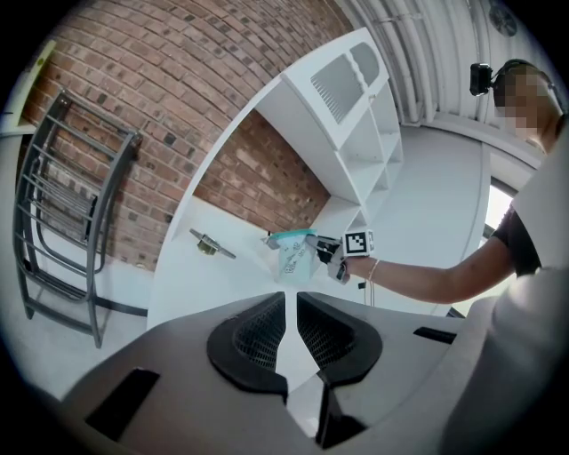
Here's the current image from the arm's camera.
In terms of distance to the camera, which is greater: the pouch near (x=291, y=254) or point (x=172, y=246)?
the pouch near (x=291, y=254)
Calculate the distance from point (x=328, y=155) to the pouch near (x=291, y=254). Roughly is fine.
approximately 0.40 m
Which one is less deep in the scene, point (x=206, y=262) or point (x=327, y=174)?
point (x=206, y=262)
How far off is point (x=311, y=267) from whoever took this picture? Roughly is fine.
approximately 0.41 m
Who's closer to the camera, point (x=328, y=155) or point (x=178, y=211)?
point (x=178, y=211)
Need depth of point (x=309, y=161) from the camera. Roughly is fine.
approximately 0.63 m
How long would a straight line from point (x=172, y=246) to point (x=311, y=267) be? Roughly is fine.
approximately 0.39 m
